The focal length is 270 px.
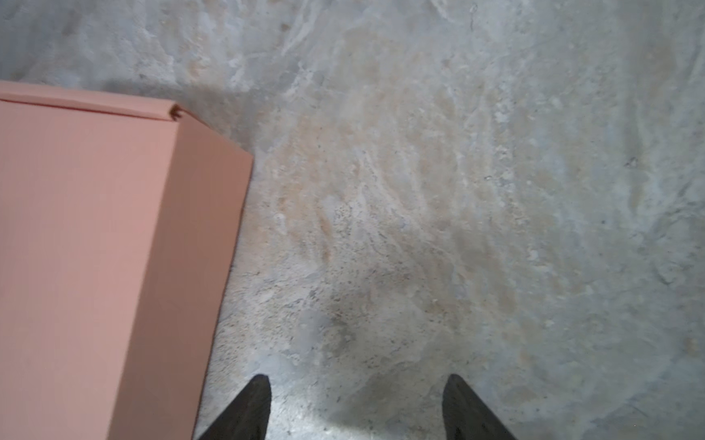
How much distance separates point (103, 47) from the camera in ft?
0.56

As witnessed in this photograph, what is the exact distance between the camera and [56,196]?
0.361 feet

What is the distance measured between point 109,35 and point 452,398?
0.26 m

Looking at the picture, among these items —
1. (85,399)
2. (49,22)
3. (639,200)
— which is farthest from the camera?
(49,22)

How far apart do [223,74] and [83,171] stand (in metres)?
0.08

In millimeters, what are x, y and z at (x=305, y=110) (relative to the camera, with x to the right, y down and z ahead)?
(-25, -53, 144)

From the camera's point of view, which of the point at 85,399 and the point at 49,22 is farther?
the point at 49,22

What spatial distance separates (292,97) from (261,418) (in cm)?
13.4

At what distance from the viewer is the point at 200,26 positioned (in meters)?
0.16

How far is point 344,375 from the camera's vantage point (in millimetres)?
121

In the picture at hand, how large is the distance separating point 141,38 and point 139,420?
7.53 inches

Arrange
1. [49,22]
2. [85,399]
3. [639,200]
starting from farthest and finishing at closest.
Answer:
[49,22] > [639,200] > [85,399]

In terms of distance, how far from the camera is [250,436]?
7.2cm

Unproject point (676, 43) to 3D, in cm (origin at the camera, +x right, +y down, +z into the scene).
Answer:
(13.7, -7.0, 12.1)

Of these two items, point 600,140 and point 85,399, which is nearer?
point 85,399

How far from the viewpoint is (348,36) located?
0.481 ft

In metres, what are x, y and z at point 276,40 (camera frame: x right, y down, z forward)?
(-0.042, -0.091, 0.153)

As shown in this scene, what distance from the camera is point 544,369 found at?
0.11 meters

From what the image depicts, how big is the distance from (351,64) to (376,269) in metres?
0.10

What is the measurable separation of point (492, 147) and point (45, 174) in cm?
19.2

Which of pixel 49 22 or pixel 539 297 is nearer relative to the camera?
pixel 539 297

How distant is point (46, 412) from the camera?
95 millimetres

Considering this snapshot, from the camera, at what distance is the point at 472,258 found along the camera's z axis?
0.396 ft
